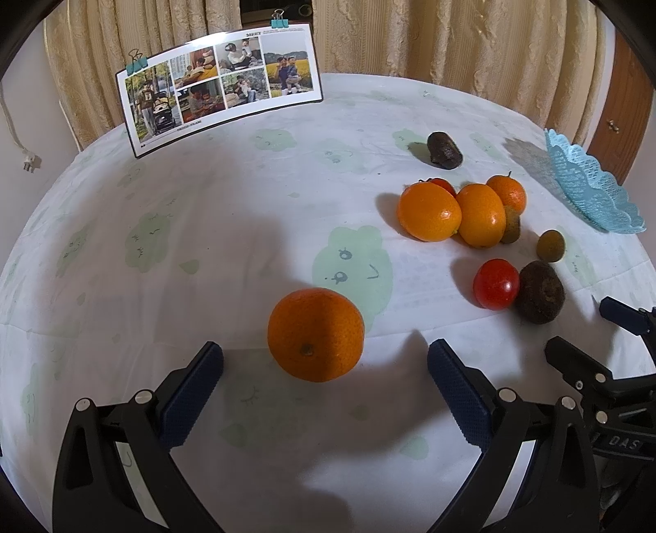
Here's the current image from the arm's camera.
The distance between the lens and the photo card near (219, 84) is 257 millimetres.
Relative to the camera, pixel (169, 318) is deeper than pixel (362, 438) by 32 millimetres.
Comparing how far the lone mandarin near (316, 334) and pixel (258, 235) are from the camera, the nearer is the lone mandarin near (316, 334).
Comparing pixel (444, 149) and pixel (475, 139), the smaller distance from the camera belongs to pixel (444, 149).
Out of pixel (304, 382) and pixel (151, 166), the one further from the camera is pixel (151, 166).
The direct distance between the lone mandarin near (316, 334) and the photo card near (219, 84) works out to 358 millimetres.
